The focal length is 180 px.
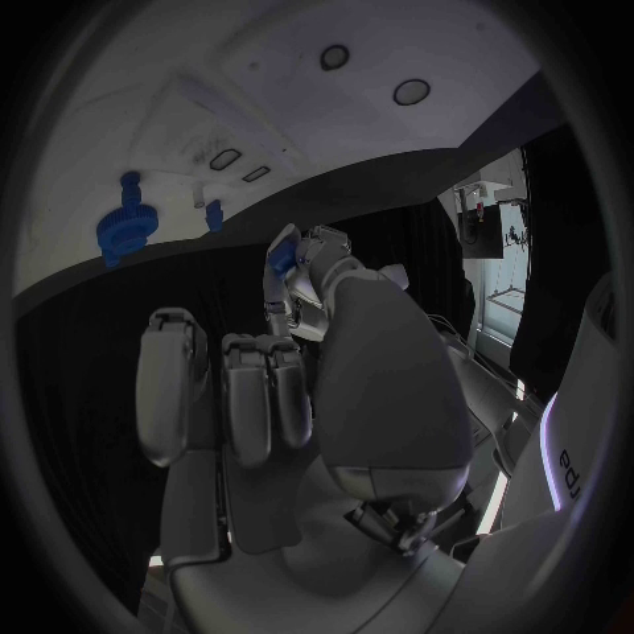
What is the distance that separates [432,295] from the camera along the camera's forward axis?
1.20 m

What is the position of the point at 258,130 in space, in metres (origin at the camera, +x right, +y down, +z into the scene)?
(-0.033, -0.091, 0.083)

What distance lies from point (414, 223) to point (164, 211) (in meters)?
1.35

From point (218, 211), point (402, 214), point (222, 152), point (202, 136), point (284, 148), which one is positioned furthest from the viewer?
point (402, 214)

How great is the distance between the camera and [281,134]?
94 mm

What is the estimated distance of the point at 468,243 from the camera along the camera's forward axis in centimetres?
116.7

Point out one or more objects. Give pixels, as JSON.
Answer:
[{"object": "board", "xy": [147, 93]}]

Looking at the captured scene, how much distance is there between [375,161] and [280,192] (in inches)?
4.86

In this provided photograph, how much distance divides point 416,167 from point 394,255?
41.09 inches

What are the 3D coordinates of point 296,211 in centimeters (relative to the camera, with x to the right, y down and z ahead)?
(-3.2, -16.9, 33.5)

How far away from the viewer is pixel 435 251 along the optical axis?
1133 mm

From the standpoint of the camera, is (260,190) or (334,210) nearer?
(260,190)

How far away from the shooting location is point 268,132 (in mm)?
89

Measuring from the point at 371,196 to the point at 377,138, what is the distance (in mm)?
237

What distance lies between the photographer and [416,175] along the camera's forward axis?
0.720 ft

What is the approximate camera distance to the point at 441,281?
117.5cm

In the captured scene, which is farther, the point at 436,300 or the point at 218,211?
the point at 436,300

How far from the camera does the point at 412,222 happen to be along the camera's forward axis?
3.484 ft
